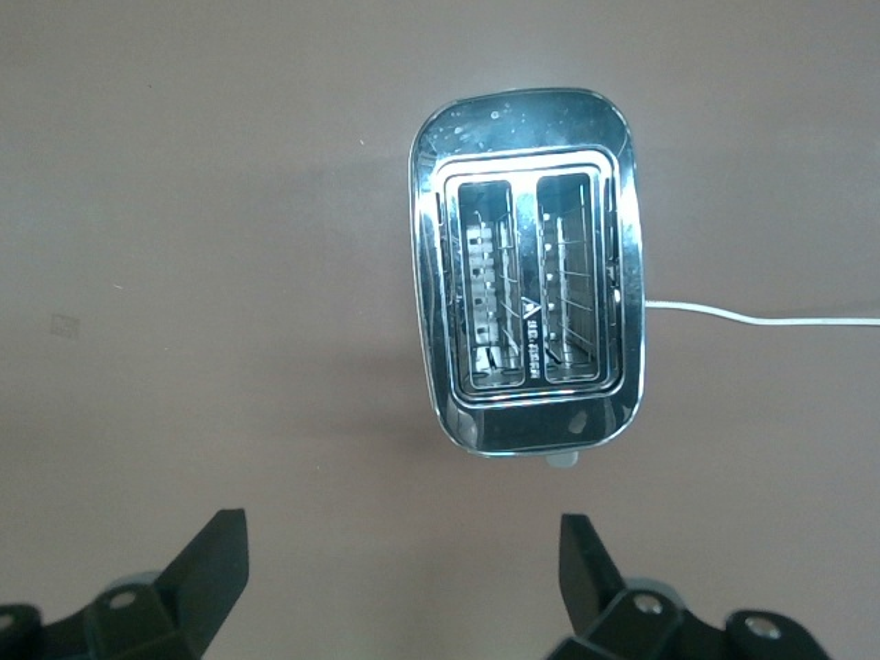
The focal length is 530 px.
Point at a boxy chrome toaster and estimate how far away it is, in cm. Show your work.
Position in the image: (527, 234)
Opposite edges: (515, 91), (543, 453)
Span in the image = sqrt((543 - 515)^2 + (453 - 91)^2) = 363 px
Real span: about 24.7 cm
Depth = focal length * real span / span in the image = 530 * 24.7 / 363 = 36.1 cm
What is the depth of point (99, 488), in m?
0.580
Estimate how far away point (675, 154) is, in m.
0.522
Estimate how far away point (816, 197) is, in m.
0.525
